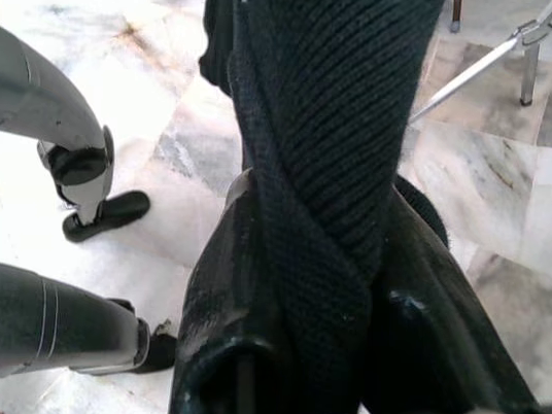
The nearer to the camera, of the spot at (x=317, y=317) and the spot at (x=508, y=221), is the spot at (x=317, y=317).
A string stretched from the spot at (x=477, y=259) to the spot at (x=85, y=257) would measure 87 cm.
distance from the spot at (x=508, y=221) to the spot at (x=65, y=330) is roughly 98 cm
